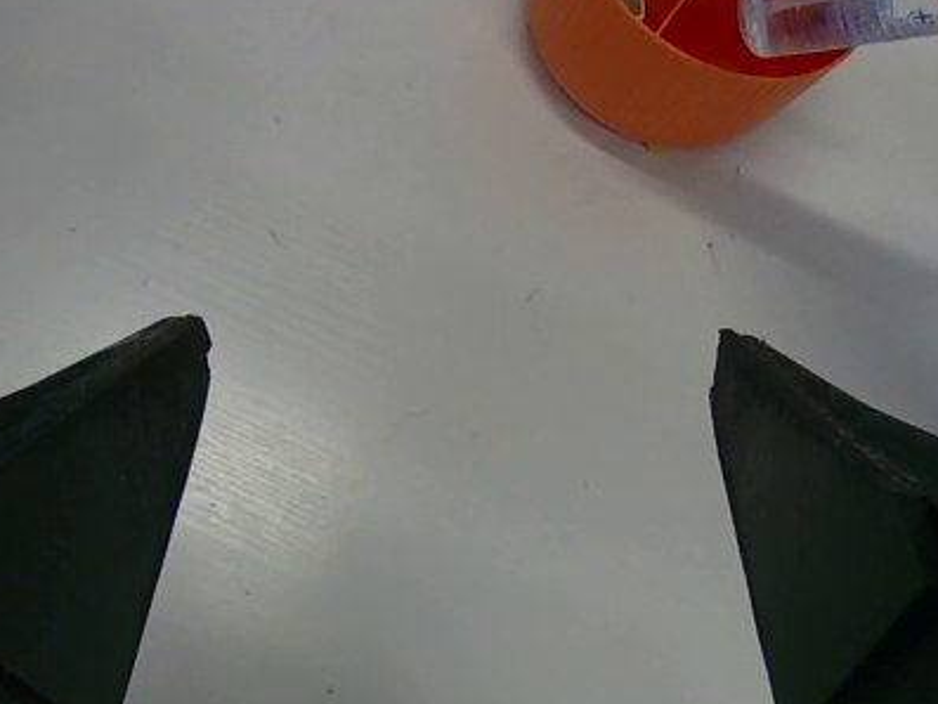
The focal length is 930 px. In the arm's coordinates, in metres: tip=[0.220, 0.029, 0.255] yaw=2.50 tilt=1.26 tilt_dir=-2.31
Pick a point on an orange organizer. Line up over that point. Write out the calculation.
Orange organizer: pixel (672, 79)
Going straight down, the gripper lands at: (301, 496)
Gap right in the image ~ 0.131 m
Gap up in the image ~ 0.167 m
Image right, in the arm's axes = (cos(yaw), sin(yaw)) = (cos(2.50), sin(2.50)) = (-0.801, 0.598)
Image up, in the arm's axes = (-sin(yaw), cos(yaw)) = (-0.598, -0.801)
Move = gap right * image right + gap up * image up = 0.131 * (-0.801, 0.598) + 0.167 * (-0.598, -0.801) = (-0.205, -0.055) m
Goal = tip + move = (0.220, 0.029) + (-0.205, -0.055) = (0.015, -0.026) m
Distance to move = sqrt((-0.205)**2 + (-0.055)**2) = 0.212 m
Lined up before moving (within 0.02 m)? 0.212 >= 0.02, so no
